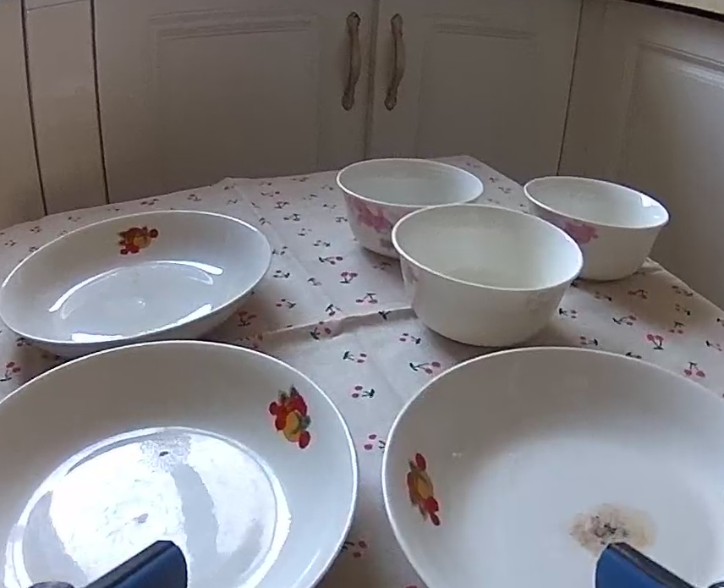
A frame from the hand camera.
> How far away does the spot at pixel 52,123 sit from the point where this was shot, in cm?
70.8
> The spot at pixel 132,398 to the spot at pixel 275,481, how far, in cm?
8.3
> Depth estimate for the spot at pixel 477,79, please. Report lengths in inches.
36.7
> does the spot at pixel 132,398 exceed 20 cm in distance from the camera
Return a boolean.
True
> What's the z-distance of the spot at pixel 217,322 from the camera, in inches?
13.6
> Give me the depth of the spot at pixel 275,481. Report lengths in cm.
26.2
